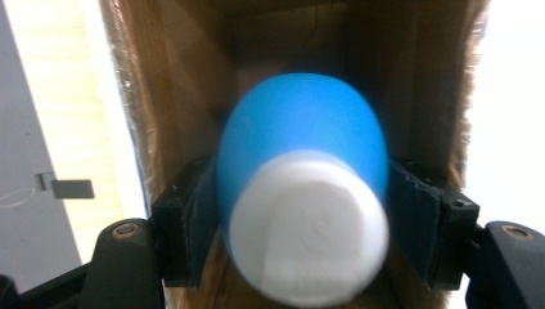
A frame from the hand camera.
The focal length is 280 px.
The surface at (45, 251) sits 43.1 centimeters from the camera.
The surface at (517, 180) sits 24.5 centimeters from the camera.
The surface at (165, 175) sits 7.9 centimeters from the camera.
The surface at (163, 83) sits 9.9 centimeters from the camera.
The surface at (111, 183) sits 29.0 centimeters from the camera.
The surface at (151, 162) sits 8.9 centimeters from the camera.
